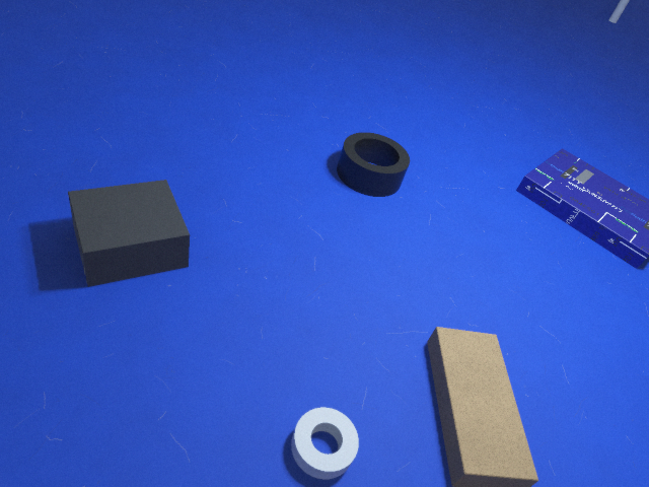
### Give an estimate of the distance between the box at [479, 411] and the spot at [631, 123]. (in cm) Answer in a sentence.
The distance is about 104.4cm.

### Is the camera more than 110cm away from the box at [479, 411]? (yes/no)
no

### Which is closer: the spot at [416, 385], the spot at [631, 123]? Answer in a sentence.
The nearer one is the spot at [416, 385].

